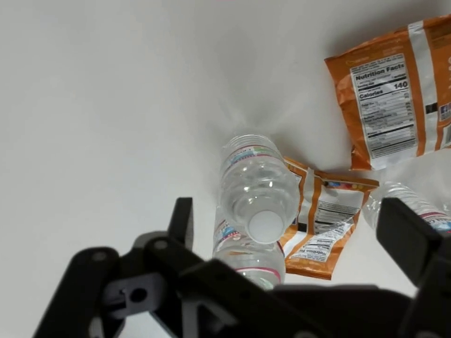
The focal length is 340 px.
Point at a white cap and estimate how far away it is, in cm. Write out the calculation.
Location: (265, 228)
Opposite edges: (251, 218), (280, 237)
Size in the image = sqrt((280 - 251)**2 + (237 - 218)**2) = 35 px
Physical size ~ 2.3 cm
Depth = focal length * physical size / size in the image = 340 * 2.3 / 35 = 22.3 cm
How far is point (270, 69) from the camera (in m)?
0.385
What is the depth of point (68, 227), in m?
0.445
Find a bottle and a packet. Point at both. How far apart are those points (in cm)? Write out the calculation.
Bottle: pixel (259, 198), depth ~ 23.5 cm
Packet: pixel (396, 73), depth ~ 35.8 cm
Difference across the image ~ 19.7 cm
Depth difference = 35.8 - 23.5 = 12.3 cm
Straight-line distance = sqrt(difference across the image**2 + depth difference**2) = sqrt(19.7**2 + 12.3**2) = 23.2 cm
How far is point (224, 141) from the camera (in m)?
0.410
